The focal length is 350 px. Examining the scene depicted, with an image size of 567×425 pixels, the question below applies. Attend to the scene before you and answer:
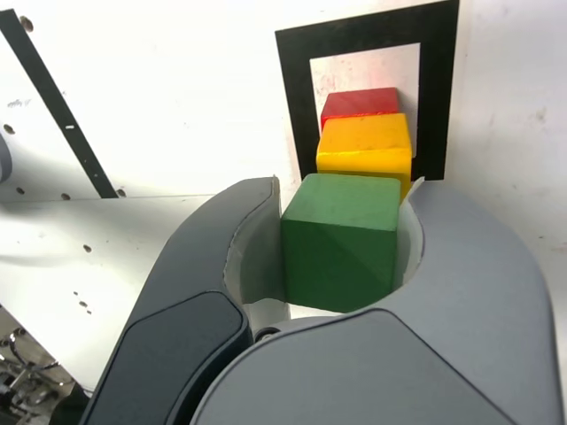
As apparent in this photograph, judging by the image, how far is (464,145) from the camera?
215 mm

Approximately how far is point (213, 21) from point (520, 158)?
20.5 centimetres

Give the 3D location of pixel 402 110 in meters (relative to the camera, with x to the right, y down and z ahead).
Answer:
(0.074, -0.063, 0.210)

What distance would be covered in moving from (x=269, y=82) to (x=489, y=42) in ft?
0.403

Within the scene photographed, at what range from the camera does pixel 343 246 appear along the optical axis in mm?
110

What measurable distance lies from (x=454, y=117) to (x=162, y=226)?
0.252 meters

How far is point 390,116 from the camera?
171mm

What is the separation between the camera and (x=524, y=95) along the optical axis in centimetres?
19.1

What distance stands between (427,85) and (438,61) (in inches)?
0.54

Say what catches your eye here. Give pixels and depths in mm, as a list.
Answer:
- yellow cube (365,149): 148 mm
- green cube (340,241): 110 mm

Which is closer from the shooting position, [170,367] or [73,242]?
[170,367]

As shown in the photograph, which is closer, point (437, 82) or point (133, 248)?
point (437, 82)

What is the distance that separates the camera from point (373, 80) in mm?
204

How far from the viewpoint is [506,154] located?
0.212 meters

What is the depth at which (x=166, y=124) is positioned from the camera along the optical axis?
25.3cm

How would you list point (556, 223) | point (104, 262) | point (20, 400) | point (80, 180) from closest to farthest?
point (556, 223) < point (80, 180) < point (104, 262) < point (20, 400)

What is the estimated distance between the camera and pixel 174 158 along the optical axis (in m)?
0.270

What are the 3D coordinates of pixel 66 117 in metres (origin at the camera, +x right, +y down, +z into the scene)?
(-0.169, -0.075, 0.269)
